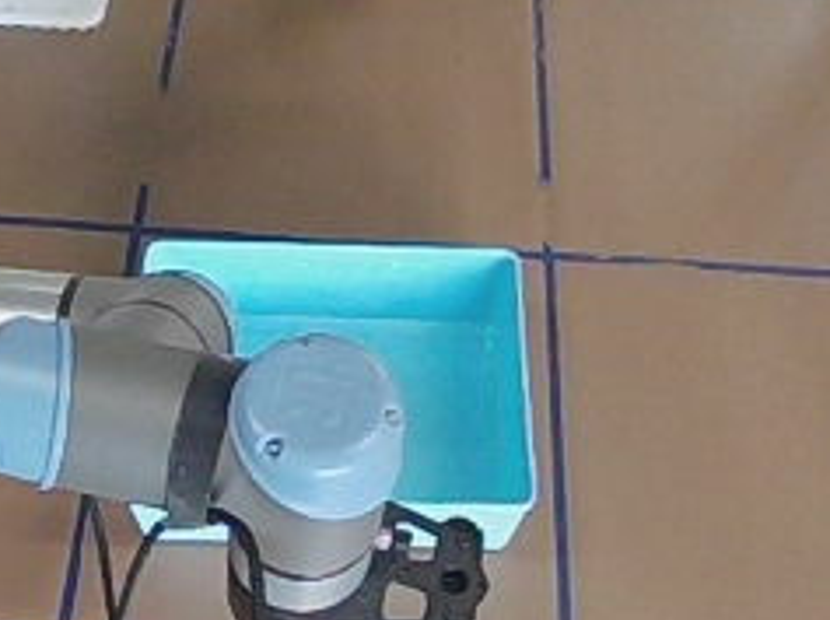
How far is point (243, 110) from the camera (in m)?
1.344
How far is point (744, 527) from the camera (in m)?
1.080
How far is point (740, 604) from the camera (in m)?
1.039
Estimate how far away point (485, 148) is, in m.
1.314
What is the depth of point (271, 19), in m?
1.423
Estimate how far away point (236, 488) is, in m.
0.566
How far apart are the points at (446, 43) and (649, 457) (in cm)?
51.6
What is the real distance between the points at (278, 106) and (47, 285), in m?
0.671
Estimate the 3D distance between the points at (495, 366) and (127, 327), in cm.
60.3
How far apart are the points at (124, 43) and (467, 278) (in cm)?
49.4
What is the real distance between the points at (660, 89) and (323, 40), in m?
0.361
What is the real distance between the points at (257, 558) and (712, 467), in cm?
62.0
